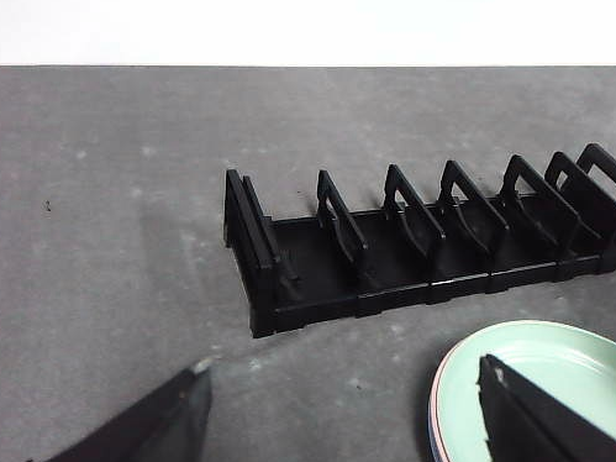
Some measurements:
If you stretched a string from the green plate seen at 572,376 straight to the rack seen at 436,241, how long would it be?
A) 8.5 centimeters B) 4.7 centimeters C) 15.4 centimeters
C)
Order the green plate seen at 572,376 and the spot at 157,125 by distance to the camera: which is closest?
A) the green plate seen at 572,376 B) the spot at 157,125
A)
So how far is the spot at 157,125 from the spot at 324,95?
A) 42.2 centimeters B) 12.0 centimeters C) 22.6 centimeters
C)
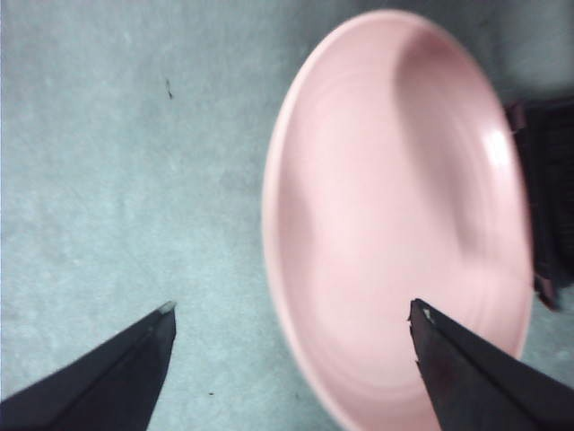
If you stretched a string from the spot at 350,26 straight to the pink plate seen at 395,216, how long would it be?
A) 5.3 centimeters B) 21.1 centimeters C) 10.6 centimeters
C)
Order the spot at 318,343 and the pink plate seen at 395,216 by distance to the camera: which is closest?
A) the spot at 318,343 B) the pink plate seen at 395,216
A)
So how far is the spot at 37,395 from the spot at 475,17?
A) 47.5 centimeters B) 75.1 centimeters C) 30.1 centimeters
C)
